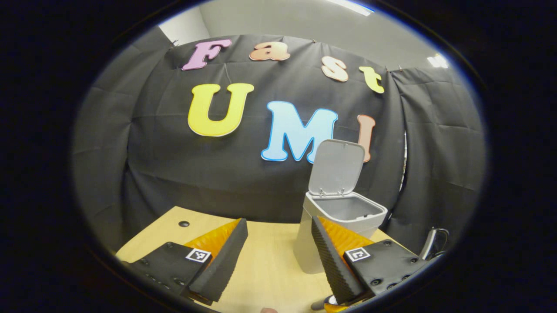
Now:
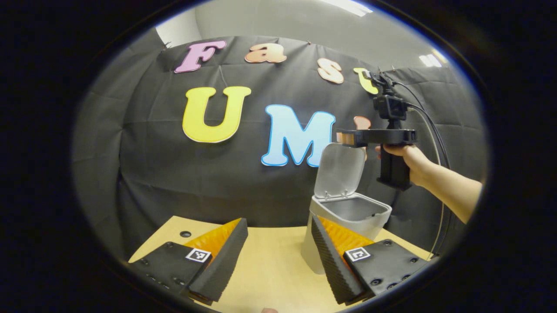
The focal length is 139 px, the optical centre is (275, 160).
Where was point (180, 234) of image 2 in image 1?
[179, 223]
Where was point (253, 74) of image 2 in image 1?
[257, 71]
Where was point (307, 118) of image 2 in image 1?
[309, 114]
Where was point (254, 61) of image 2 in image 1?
[258, 58]
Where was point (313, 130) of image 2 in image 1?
[315, 127]
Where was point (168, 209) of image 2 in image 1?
[170, 199]
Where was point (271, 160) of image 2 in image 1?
[271, 155]
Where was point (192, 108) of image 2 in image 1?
[197, 103]
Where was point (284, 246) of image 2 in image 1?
[279, 242]
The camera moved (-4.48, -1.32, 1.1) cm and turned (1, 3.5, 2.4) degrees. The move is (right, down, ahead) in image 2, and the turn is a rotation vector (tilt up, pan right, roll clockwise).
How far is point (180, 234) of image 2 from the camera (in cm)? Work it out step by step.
Same point in image 1: (179, 223)
Lens distortion: too large to triangulate
Depth ≈ 46.9 cm
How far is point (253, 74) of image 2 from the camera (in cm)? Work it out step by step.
Same point in image 1: (257, 71)
Lens distortion: too large to triangulate
Depth ≈ 62.6 cm
